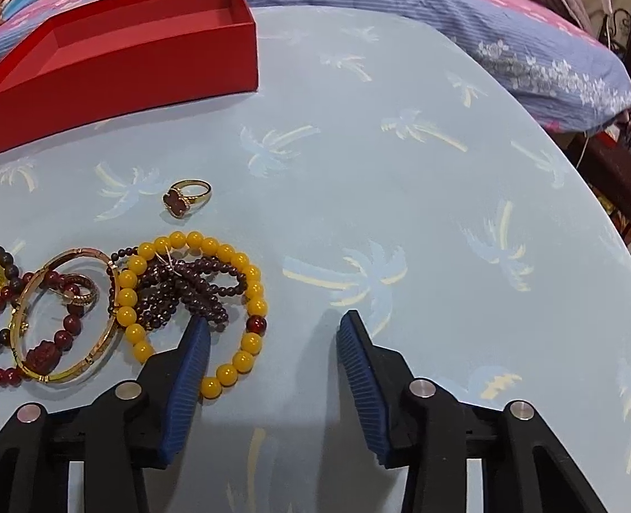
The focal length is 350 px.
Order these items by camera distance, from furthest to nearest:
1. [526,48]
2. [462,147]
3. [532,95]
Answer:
1. [532,95]
2. [526,48]
3. [462,147]

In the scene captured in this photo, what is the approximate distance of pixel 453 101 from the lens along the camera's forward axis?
0.750 ft

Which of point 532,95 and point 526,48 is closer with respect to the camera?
point 526,48

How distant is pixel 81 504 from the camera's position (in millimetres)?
79

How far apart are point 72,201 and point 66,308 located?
0.066 meters

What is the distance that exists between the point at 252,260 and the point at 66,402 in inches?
3.85

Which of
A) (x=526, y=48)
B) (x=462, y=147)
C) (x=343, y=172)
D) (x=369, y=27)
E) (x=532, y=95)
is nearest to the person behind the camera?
(x=343, y=172)

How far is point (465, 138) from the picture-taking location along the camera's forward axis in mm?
203

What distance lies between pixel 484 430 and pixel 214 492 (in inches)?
3.30

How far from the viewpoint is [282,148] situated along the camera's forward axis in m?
0.183

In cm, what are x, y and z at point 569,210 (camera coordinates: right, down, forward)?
(16.2, -2.6, 17.6)

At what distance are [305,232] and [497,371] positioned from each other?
102mm

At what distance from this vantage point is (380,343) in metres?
0.127

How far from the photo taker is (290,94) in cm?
21.6

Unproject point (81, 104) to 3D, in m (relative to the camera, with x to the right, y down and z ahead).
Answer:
(-0.154, -0.101, 0.178)

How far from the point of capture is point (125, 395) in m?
0.070

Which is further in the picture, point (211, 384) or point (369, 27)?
point (369, 27)

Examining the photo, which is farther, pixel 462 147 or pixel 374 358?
pixel 462 147

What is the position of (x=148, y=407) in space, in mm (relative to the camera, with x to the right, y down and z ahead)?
(-39, 37, 72)

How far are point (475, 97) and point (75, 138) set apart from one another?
301 millimetres

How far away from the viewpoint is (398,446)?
6.7 cm

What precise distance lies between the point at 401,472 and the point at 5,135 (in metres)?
0.309

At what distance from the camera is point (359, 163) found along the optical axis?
18.0 cm
